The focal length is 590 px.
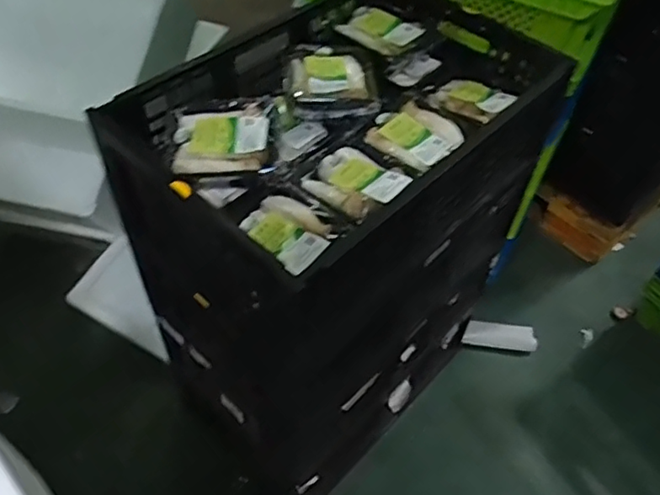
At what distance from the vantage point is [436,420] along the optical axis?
1.283m

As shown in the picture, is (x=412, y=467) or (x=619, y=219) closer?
(x=412, y=467)

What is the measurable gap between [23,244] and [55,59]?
0.438 metres

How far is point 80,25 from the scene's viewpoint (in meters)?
1.286

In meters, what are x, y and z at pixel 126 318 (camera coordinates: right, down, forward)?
(-0.495, 0.173, 1.443)

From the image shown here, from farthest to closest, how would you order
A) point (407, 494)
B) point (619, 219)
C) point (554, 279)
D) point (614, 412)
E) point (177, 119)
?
point (619, 219) → point (554, 279) → point (614, 412) → point (407, 494) → point (177, 119)

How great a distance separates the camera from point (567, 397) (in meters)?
1.383

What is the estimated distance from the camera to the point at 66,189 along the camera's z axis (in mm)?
1390

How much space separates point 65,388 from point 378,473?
73.1 cm

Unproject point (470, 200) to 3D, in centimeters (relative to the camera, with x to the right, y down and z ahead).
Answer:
(21.8, -7.3, 92.2)

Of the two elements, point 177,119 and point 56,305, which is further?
point 56,305

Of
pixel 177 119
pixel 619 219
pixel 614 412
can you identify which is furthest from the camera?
pixel 619 219

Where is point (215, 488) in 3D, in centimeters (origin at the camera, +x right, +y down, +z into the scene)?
(-23.5, 49.6, 121.9)

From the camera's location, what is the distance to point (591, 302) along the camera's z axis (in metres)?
1.593

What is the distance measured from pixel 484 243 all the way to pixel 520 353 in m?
0.509

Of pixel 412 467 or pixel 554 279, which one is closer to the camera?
pixel 412 467

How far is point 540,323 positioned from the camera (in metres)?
1.600

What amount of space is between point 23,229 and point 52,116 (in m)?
0.283

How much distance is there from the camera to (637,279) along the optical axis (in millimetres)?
1574

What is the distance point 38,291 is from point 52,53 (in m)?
0.545

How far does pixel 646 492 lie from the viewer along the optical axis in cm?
127.0

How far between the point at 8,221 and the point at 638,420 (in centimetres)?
152.5

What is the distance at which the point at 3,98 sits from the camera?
133.7 cm
